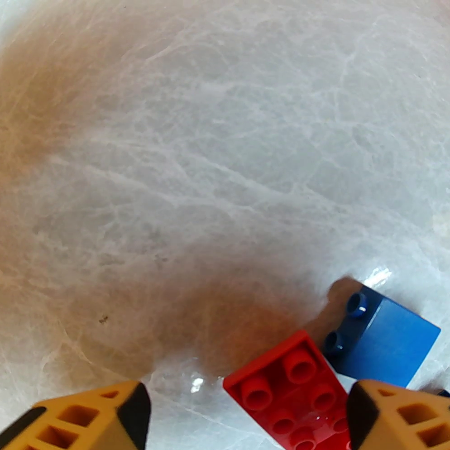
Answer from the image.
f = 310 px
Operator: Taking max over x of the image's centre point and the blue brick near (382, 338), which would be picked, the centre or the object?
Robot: The object
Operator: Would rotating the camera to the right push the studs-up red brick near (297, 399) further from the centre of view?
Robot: No
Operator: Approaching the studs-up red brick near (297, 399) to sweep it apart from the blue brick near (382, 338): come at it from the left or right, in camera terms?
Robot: Right
